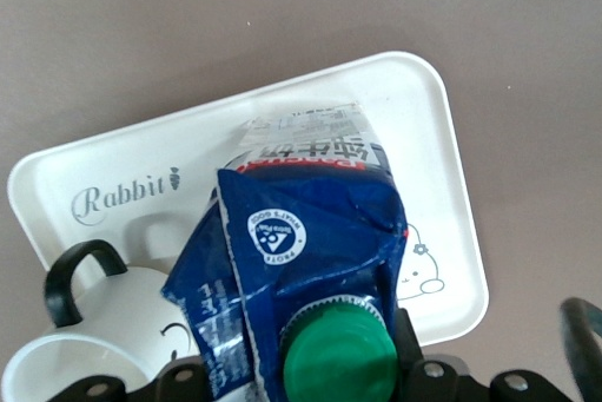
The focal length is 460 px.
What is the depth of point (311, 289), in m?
0.120
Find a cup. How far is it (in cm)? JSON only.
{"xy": [121, 331], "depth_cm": 26.5}
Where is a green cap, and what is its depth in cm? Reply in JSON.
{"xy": [342, 362], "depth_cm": 11.5}
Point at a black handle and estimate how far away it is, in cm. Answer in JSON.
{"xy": [59, 297], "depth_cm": 26.3}
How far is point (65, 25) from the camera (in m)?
0.290
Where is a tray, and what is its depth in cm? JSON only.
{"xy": [132, 185], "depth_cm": 31.8}
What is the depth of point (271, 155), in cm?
17.0
